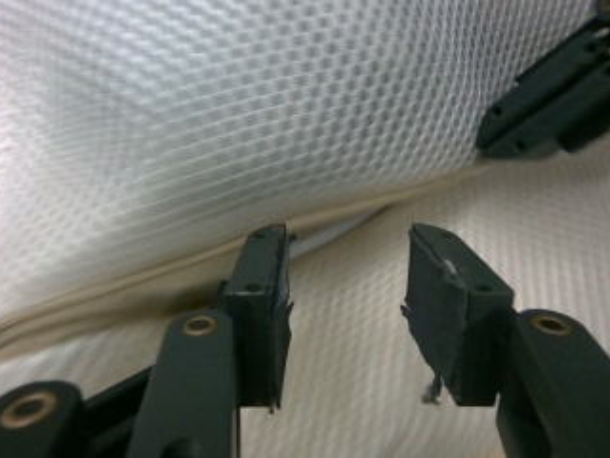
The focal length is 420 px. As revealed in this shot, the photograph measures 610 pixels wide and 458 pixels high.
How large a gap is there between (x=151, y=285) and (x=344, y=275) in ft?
0.20

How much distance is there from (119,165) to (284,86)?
54 millimetres

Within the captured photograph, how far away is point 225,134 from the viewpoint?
0.385 ft

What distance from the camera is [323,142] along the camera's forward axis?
0.12 meters

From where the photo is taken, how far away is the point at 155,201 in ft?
0.40

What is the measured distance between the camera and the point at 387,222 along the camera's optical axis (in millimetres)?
146

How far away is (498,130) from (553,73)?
0.02 m

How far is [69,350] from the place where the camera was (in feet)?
0.36

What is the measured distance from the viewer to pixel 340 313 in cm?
13.5

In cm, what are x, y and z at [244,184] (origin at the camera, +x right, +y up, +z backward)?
(-1.7, 1.3, -12.2)

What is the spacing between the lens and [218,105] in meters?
0.12

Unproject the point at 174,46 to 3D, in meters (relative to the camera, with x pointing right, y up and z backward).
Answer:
(-0.036, 0.050, -0.114)

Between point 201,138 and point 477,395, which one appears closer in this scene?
point 477,395

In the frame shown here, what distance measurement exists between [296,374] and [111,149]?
8.7 centimetres

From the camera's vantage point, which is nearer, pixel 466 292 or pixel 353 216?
pixel 466 292

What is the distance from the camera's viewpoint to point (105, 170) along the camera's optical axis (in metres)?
0.13
